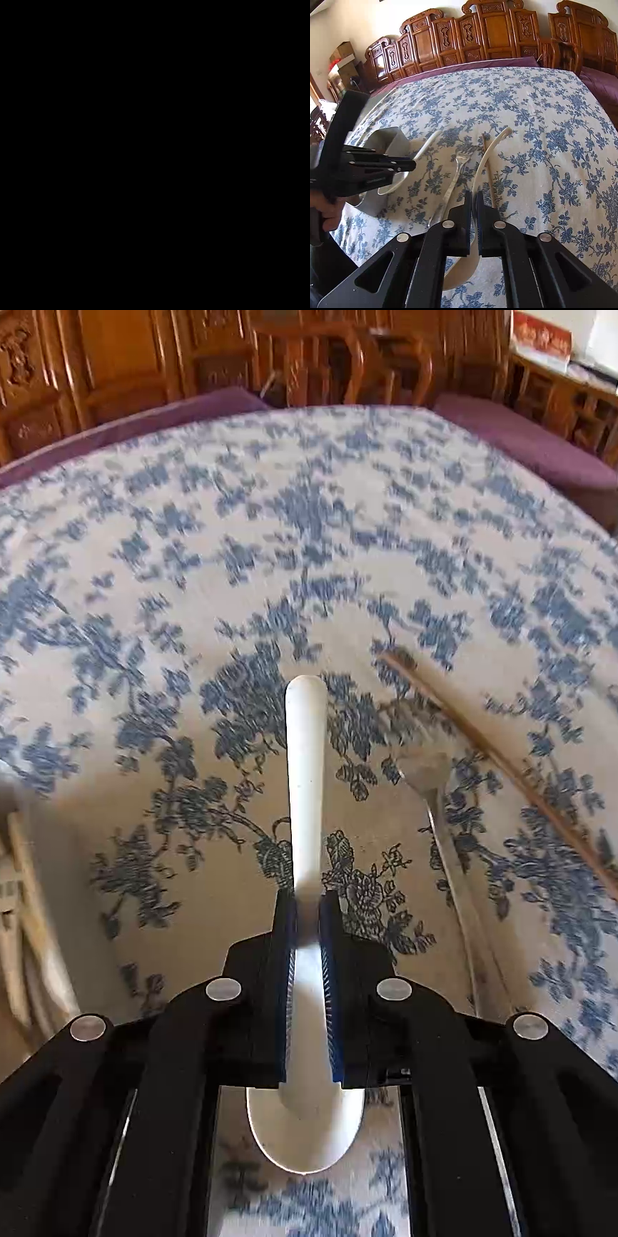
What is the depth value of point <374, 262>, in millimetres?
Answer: ~44 mm
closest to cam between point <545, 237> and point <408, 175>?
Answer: point <545, 237>
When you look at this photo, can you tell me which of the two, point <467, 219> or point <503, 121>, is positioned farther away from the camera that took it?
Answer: point <503, 121>
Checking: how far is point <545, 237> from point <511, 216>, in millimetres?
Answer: ~135 mm
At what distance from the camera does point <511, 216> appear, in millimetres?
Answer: ~186 mm
